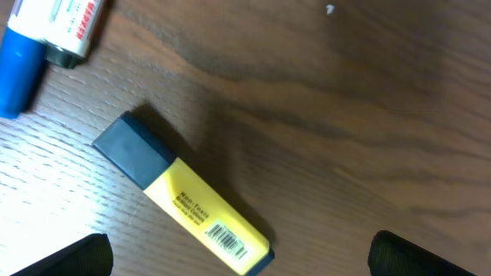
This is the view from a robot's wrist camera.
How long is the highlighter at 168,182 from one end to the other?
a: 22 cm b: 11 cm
b

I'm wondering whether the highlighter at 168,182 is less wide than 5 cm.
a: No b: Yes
b

